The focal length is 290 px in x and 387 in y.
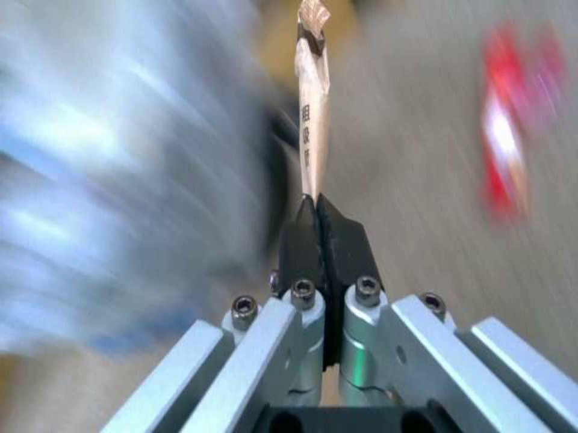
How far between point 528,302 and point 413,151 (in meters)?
0.21

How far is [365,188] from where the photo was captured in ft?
1.56

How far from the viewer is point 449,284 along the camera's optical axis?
356 mm

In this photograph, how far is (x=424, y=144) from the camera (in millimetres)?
450

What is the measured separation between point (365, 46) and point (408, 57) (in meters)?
0.10

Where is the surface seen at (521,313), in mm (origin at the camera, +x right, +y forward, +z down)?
(247, 309, 78)

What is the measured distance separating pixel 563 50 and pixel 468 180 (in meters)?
0.19

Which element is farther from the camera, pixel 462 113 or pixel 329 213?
pixel 462 113

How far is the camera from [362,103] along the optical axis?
0.55m

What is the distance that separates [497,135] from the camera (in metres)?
0.40

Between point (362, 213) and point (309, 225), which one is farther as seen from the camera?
point (362, 213)

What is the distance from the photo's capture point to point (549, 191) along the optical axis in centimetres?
33.8

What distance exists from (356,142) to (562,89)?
27.8 cm

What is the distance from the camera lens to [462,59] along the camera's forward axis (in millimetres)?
473

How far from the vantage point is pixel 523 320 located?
1.003 ft

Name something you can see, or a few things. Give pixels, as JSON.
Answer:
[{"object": "stick", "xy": [313, 138]}]

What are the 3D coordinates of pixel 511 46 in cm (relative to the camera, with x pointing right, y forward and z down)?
(33.3, 43.5, -19.2)
